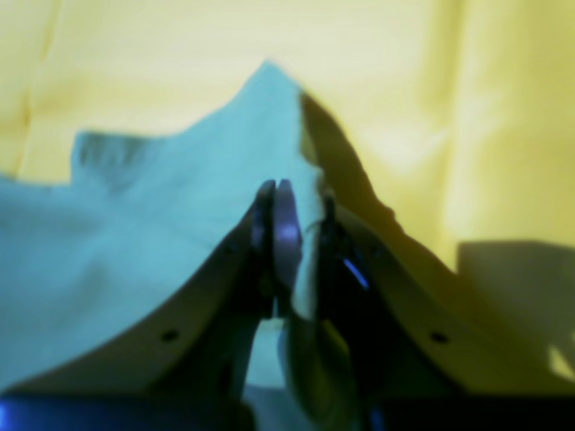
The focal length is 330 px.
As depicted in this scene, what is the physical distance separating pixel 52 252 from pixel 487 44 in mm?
234

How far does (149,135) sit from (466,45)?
0.553 feet

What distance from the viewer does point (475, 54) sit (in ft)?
0.48

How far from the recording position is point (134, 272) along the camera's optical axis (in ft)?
0.52

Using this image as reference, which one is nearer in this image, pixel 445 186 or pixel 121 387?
pixel 121 387

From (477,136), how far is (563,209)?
0.05 metres

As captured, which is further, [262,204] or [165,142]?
[165,142]

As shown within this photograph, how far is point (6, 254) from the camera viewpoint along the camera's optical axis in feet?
0.59

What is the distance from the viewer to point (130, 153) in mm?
164

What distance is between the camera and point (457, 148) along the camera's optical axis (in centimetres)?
14.4

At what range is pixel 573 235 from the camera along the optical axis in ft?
0.42

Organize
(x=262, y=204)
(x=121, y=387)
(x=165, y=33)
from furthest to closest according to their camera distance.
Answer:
(x=165, y=33)
(x=262, y=204)
(x=121, y=387)

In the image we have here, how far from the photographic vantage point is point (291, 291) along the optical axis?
0.09 metres

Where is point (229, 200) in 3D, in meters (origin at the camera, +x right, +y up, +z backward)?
(-0.026, 0.007, -0.150)

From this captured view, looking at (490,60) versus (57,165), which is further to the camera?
(57,165)

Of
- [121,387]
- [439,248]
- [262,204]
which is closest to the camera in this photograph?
[121,387]

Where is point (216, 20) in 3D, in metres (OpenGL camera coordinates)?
(-0.040, 0.109, -0.186)

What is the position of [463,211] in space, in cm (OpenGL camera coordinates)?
(7.7, 0.2, -14.0)

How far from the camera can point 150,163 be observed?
0.16m

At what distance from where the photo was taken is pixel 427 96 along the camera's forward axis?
150mm

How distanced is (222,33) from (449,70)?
121 millimetres

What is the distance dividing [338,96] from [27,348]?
7.95 inches

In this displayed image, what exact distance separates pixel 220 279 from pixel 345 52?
0.453 ft
